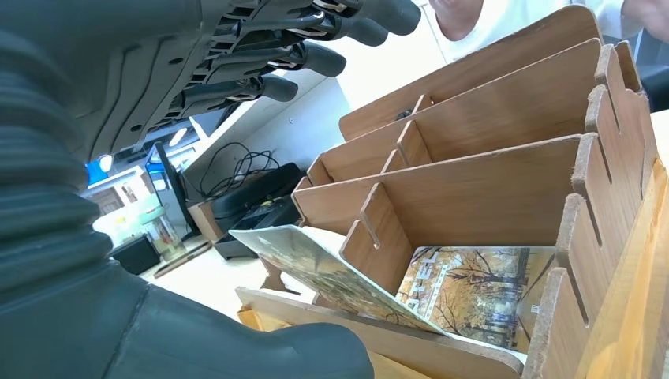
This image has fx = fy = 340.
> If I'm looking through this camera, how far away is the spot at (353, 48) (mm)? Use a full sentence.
From the lens, the spot at (353, 48) is about 347 millimeters away.
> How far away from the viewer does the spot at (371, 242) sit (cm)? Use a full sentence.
The range from the camera to the spot at (371, 242) is 15.6 centimeters.
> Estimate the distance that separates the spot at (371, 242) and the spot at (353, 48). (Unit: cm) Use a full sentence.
The segment joining the spot at (371, 242) and the spot at (353, 48) has a length of 25.5 centimeters.
